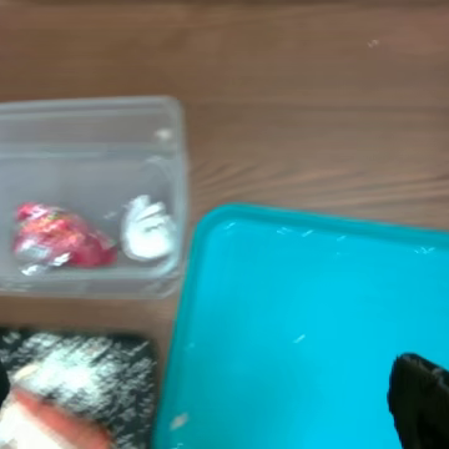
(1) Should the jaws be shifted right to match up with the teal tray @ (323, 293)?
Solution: yes
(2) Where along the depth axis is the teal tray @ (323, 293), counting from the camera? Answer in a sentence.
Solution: I'd say 44.4 cm.
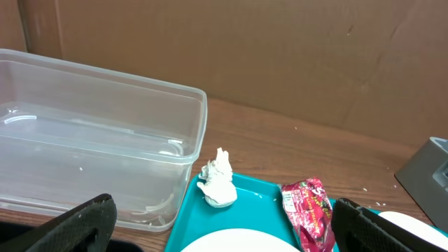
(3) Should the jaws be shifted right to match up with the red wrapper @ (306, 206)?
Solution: yes
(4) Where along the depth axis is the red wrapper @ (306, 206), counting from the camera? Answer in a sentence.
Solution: I'd say 31.3 cm.
